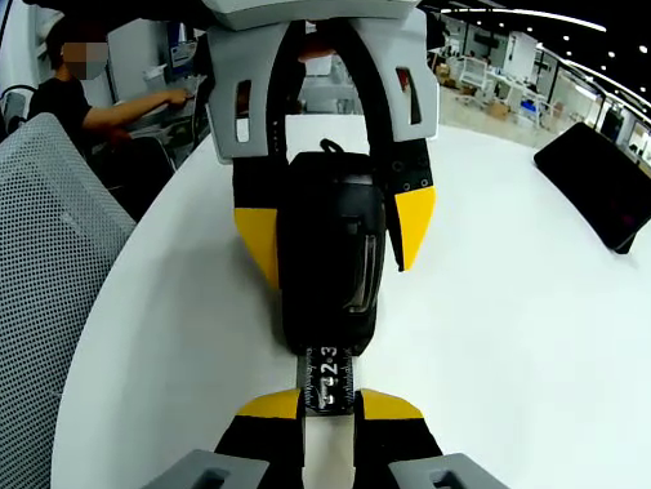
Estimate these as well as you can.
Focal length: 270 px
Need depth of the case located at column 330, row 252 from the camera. I'd estimate 11.3 cm.
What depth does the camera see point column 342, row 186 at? I'd say 11.0 cm.
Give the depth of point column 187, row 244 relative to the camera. That's 21.3 cm.
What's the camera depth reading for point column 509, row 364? Depth: 13.4 cm.
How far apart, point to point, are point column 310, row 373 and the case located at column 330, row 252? Best guess: 6.1 cm.
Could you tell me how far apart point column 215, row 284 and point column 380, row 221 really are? It's about 12.9 cm.
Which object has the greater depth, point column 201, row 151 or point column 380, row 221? It would be point column 201, row 151.
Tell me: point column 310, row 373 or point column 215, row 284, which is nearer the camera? It looks like point column 310, row 373 is nearer.
